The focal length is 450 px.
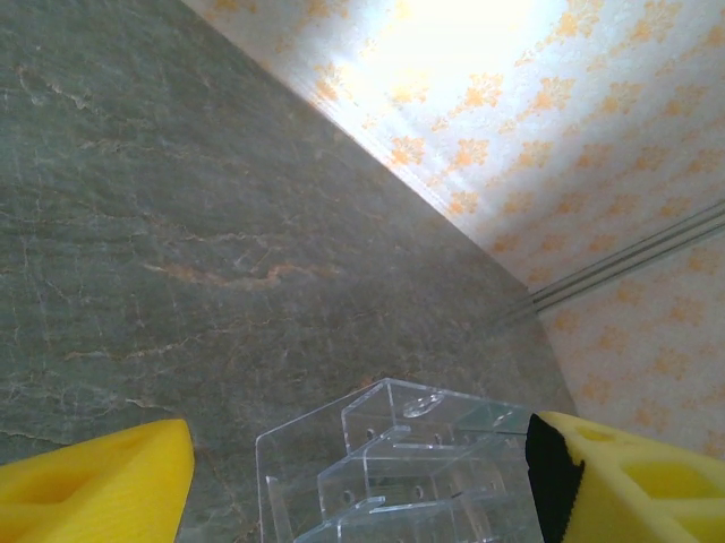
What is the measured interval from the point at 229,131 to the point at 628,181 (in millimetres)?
628

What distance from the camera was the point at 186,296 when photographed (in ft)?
0.864

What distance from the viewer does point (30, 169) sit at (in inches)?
8.98

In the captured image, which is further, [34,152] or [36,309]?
[34,152]

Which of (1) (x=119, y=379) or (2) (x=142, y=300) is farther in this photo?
(2) (x=142, y=300)

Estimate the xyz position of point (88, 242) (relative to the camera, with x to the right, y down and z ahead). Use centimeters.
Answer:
(-14.1, -1.6, 23.3)

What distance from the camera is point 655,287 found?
2.607 feet

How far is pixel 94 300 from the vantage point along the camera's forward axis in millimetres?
220

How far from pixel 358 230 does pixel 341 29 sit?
0.220 m

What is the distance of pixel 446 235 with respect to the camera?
0.677 metres

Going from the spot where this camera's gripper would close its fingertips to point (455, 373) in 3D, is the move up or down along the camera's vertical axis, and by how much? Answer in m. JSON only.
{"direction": "down", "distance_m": 0.074}

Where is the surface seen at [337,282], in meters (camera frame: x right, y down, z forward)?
(-0.017, 0.008, 0.391)

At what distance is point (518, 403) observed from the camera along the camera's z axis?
22.43 inches

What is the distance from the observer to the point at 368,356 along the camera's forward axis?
373 mm

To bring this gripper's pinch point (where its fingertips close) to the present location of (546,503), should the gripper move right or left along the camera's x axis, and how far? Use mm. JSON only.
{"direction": "right", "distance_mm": 35}

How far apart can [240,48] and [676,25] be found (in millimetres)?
499

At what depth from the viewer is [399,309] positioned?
452mm

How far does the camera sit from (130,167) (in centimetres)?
27.9

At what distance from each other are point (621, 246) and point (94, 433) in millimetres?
887

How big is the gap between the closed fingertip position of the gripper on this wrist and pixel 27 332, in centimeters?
17.5

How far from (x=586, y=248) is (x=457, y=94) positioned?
44.1 cm

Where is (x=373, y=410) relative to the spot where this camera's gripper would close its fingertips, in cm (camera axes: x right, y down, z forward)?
(0.7, 3.4, 12.9)

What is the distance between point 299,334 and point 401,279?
193 mm

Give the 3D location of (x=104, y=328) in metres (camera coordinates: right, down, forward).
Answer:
(-0.124, 0.028, 0.218)

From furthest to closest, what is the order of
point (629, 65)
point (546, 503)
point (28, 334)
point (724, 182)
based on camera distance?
point (724, 182) → point (629, 65) → point (28, 334) → point (546, 503)

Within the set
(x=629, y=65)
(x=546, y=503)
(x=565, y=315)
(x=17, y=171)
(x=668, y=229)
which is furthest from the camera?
(x=565, y=315)

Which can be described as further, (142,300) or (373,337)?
(373,337)
